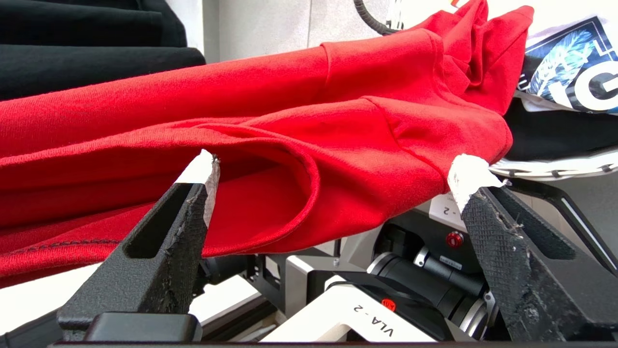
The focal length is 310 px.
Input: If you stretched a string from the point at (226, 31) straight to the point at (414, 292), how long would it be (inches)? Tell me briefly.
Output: 53.3 inches or so.
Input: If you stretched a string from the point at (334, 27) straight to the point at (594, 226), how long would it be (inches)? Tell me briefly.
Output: 32.8 inches or so.
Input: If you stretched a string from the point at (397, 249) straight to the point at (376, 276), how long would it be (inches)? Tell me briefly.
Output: 8.0 inches or so.
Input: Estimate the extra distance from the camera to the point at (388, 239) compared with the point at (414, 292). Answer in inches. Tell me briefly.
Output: 8.9 inches.
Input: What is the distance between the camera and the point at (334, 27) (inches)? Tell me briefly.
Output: Roughly 38.5 inches from the viewpoint.
